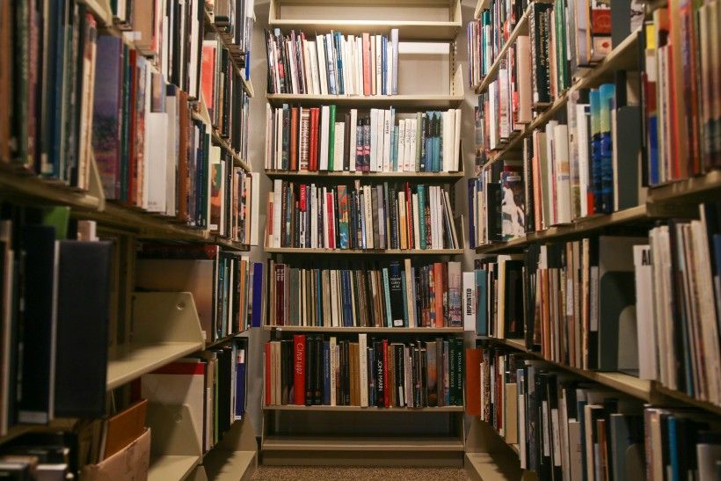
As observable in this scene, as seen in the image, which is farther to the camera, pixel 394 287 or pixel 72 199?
pixel 394 287

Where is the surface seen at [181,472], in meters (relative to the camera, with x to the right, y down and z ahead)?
(-0.53, 0.69, 1.64)

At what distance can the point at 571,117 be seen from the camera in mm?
1485

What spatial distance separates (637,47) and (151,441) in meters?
1.77

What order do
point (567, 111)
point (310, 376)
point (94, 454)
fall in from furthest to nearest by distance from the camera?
1. point (310, 376)
2. point (567, 111)
3. point (94, 454)

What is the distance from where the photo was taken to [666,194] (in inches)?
42.0

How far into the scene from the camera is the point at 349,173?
2.83 meters

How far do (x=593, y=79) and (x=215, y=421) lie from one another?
5.63 feet

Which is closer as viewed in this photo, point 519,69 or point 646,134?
point 646,134

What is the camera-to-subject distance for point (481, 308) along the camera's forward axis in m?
2.44

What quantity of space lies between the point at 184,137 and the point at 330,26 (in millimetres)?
1674

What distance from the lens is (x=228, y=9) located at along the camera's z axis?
2057 millimetres

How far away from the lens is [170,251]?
1952 mm

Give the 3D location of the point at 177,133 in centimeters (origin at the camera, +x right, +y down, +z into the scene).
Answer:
(-48, -28, 145)

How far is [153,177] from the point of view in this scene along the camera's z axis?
1283mm

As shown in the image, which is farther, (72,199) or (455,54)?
(455,54)

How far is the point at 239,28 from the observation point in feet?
7.33

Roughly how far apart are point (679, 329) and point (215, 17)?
1.77 m

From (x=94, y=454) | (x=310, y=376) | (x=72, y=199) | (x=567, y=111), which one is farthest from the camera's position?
(x=310, y=376)

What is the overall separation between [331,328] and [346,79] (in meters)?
1.28

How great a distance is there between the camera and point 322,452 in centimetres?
280

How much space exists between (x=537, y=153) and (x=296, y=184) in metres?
1.50

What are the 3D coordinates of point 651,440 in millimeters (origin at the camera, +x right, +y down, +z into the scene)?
(589, 405, 1118)
